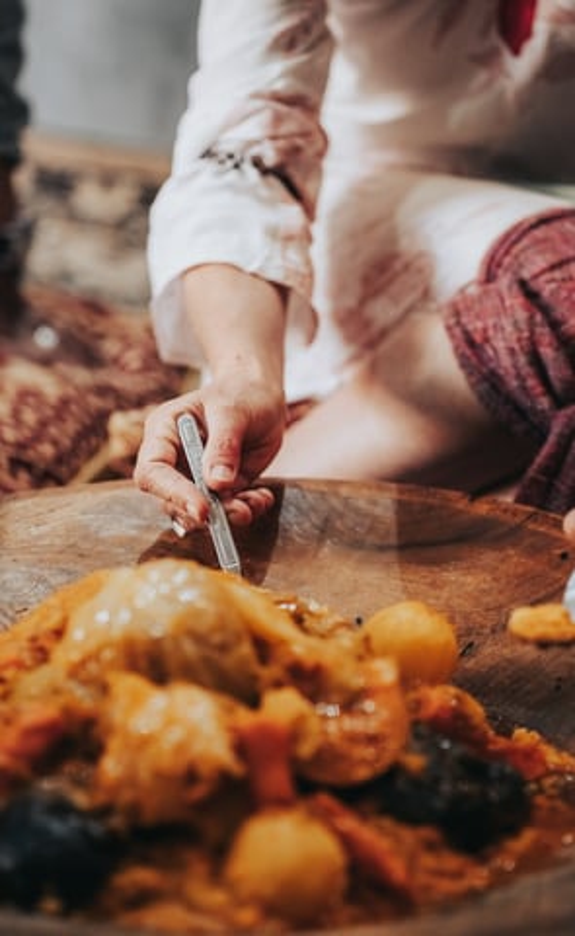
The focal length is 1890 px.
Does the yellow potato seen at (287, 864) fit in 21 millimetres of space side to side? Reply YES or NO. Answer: NO
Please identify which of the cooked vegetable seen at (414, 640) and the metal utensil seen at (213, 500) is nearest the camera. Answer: The cooked vegetable
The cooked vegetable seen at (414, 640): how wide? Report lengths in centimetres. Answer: 4.9 centimetres
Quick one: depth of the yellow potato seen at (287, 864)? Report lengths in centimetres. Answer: 79.4 centimetres
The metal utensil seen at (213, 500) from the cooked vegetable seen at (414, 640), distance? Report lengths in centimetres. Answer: 19.6 centimetres
